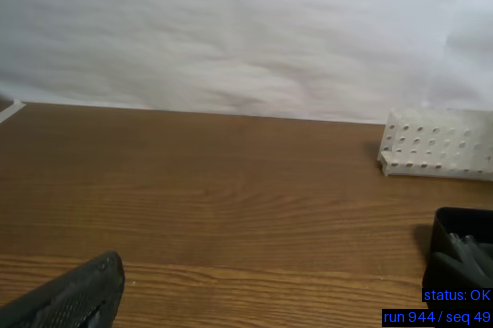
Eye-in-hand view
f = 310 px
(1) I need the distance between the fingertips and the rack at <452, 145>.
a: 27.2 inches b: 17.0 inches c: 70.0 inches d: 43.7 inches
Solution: b: 17.0 inches
